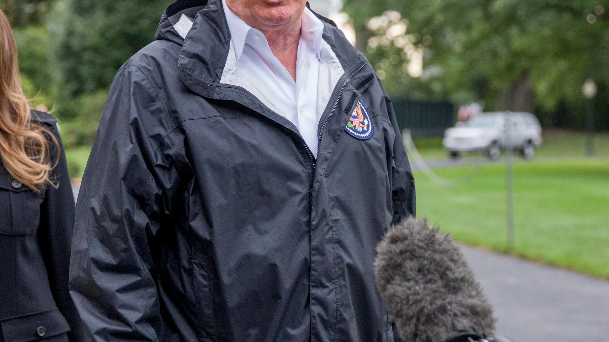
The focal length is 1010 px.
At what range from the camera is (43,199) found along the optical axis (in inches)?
113

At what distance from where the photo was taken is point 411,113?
54.8m

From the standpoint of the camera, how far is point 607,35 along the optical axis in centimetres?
3281

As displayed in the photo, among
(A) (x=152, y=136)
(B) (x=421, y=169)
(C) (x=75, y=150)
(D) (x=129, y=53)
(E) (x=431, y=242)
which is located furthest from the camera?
(D) (x=129, y=53)

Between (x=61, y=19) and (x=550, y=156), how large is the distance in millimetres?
27176

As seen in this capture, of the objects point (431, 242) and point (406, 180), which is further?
point (406, 180)

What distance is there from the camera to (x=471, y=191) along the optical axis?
81.2ft

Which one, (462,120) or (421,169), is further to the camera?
(462,120)

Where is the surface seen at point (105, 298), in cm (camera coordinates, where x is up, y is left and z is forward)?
(-28, 43, 216)

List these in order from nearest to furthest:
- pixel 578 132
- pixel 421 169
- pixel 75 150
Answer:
pixel 421 169
pixel 75 150
pixel 578 132

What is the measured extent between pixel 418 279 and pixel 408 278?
2 centimetres

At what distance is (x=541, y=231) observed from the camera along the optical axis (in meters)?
15.9

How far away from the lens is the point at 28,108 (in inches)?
117

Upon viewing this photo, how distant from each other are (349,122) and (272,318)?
1.70 feet

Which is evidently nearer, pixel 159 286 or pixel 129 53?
pixel 159 286

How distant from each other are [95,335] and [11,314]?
0.69 metres

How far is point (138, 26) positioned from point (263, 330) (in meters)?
49.9

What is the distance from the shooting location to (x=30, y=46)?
58217mm

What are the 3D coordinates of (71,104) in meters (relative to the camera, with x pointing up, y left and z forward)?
(3.42, 12.03, 52.10)

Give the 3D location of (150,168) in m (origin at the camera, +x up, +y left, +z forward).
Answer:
(0.01, 0.34, 2.26)

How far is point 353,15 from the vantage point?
4703 cm

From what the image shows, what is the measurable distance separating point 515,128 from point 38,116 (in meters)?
42.3

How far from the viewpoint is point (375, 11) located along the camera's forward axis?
1805 inches
